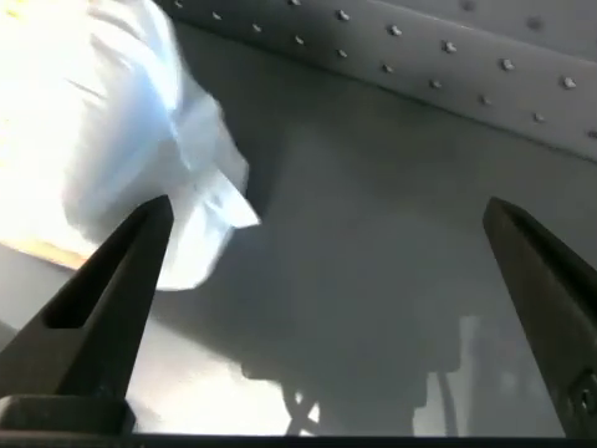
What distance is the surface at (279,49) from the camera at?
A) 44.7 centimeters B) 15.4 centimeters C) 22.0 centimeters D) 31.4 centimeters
C) 22.0 centimeters
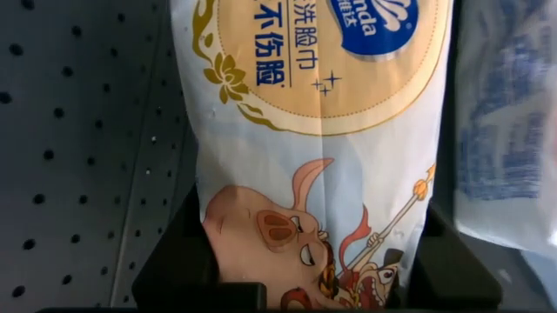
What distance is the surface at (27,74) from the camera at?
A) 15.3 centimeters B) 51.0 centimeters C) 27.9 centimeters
A) 15.3 centimeters
